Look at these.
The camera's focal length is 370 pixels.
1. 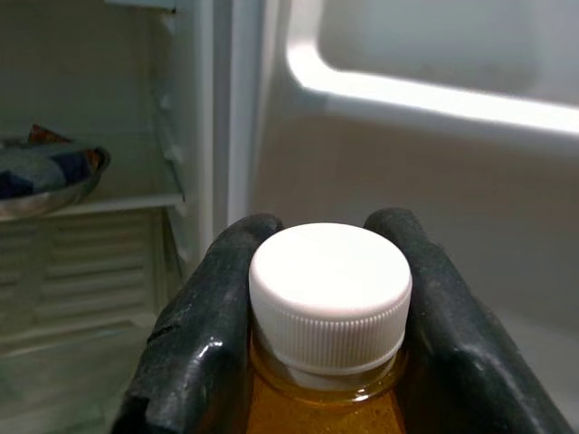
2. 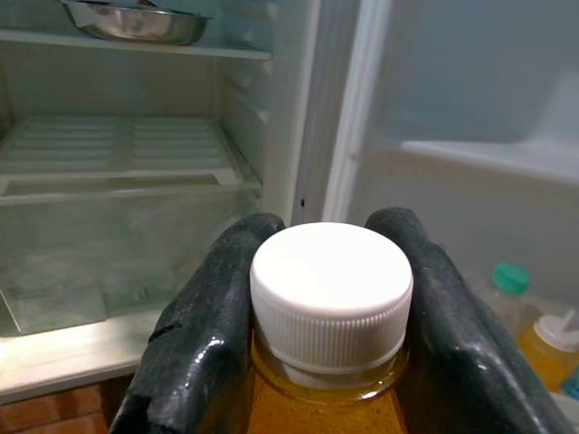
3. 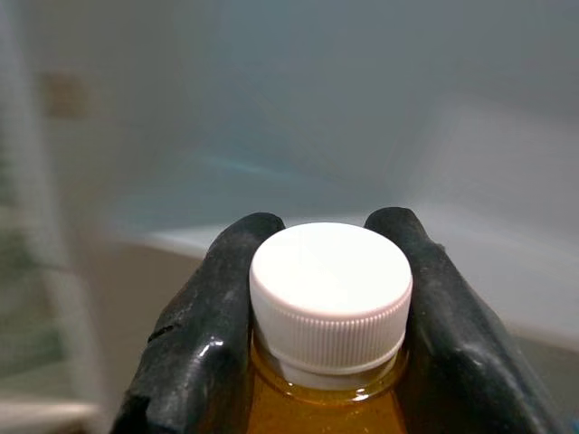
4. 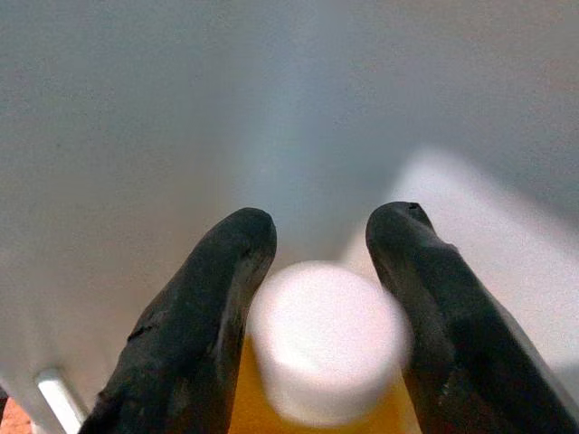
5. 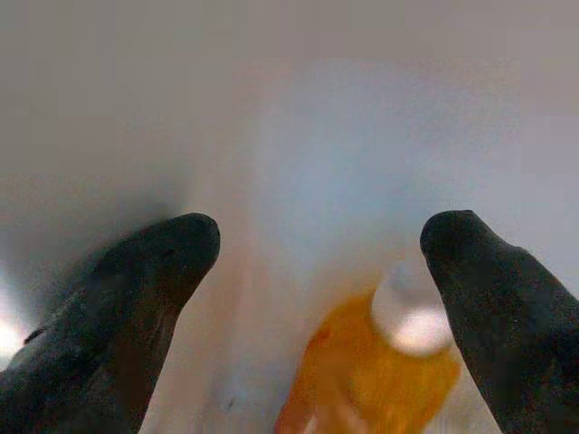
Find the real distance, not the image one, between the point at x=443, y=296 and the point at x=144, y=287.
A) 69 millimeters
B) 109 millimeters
A
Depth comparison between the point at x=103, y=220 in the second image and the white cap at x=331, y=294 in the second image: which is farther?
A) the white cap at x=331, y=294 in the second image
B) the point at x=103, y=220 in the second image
B
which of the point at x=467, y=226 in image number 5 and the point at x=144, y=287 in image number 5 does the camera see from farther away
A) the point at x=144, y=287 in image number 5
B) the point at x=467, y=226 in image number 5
B
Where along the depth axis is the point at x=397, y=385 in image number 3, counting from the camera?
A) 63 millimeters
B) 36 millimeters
A
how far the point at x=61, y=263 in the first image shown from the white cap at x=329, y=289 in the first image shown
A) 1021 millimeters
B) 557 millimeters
B
